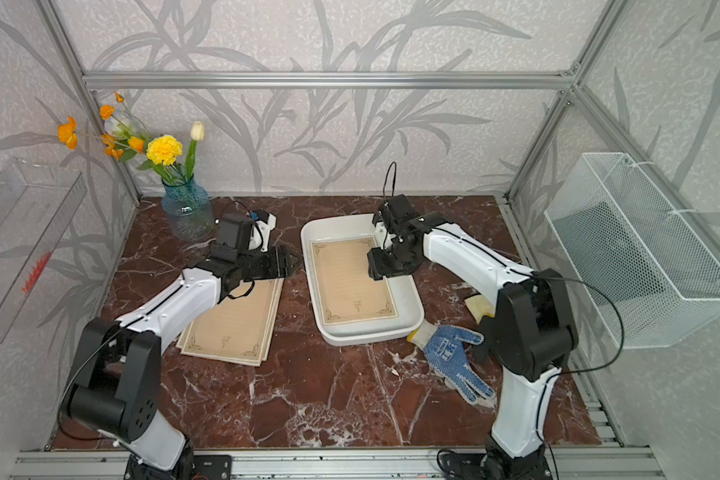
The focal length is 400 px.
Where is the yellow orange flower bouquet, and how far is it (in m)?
(122, 133), 1.017 m
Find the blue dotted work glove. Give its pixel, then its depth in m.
(444, 346), 0.917 m
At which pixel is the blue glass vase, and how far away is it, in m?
(186, 207), 1.038 m
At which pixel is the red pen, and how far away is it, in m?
(38, 266), 0.679 m
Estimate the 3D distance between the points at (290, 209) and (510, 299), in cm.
78.0
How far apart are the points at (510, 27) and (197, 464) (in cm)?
113.4
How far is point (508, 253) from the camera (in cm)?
110.1
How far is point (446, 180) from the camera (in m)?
1.250
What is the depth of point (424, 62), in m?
0.953
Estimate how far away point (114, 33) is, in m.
0.891
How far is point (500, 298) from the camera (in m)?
0.517
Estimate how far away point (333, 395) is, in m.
0.851
